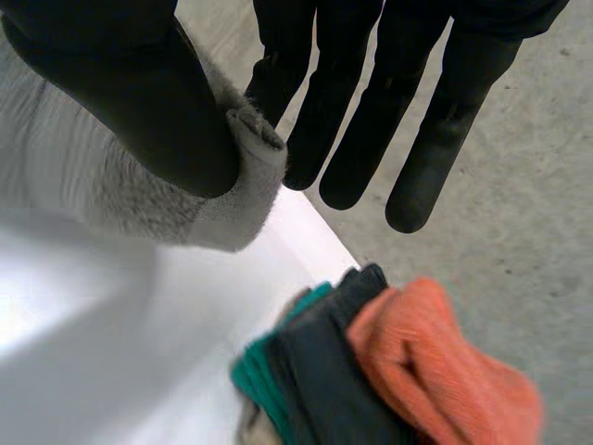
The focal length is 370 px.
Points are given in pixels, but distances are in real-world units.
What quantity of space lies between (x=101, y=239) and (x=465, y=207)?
1.678 ft

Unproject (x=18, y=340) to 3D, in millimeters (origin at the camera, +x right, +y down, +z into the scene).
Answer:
(-178, 78, 233)

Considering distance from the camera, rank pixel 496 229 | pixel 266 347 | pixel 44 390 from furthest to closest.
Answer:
pixel 496 229, pixel 266 347, pixel 44 390

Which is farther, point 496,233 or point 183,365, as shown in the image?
point 496,233

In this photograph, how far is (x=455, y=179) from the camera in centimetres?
57.7

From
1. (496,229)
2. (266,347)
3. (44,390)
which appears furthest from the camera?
(496,229)

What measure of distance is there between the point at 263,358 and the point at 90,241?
177mm

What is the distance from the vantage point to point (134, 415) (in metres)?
0.254

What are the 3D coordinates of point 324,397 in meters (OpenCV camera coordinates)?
(0.024, 0.133, 0.272)

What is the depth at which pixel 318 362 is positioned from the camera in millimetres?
279

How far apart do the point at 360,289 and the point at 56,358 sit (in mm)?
261

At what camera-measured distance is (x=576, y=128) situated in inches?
19.05

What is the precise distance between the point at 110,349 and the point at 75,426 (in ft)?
0.177

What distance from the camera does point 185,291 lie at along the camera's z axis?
348mm

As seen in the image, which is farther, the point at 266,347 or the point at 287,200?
the point at 287,200

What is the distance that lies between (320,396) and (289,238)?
294 millimetres

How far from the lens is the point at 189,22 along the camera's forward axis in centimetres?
70.6

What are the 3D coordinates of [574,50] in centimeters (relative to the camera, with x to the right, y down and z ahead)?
(35.9, -21.6, 46.2)

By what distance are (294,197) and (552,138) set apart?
393 mm

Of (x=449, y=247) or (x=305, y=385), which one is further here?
(x=449, y=247)

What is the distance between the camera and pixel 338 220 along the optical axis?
67.8 centimetres

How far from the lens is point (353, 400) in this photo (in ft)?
0.895

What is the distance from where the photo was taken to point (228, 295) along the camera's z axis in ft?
1.264
